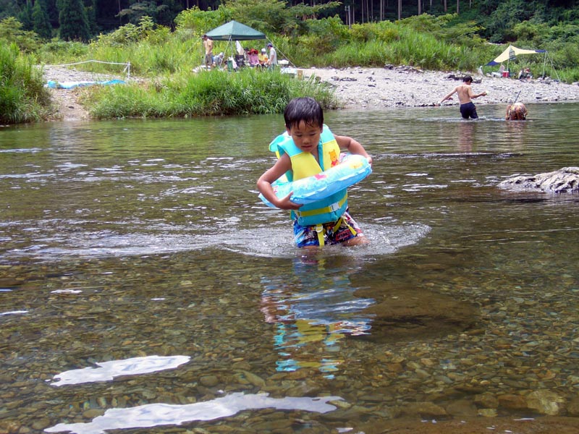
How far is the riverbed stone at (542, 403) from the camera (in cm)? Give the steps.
Endpoints: (526, 402), (564, 402)
Actual span ~ 12.6 cm
Apparent span = 564 - 526 = 38 px
Focal length ~ 640 px
Depth = focal length * actual span / apparent span = 640 * 12.6 / 38 = 212.2 cm
